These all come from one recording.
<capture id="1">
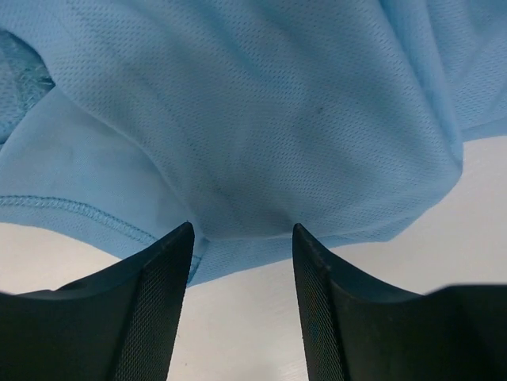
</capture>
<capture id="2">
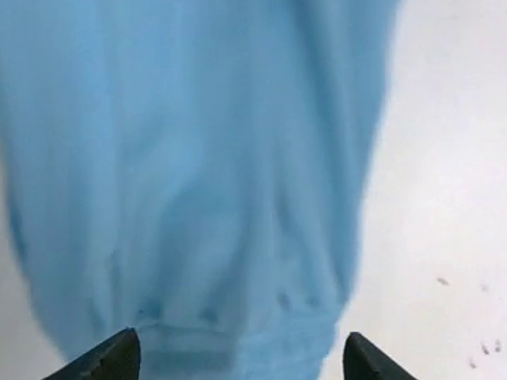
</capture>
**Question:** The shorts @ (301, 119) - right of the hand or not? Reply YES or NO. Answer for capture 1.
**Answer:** YES

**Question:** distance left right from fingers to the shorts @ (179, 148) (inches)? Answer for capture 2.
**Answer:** The horizontal offset in the image from the tool tip to the shorts @ (179, 148) is 1.4 inches left.

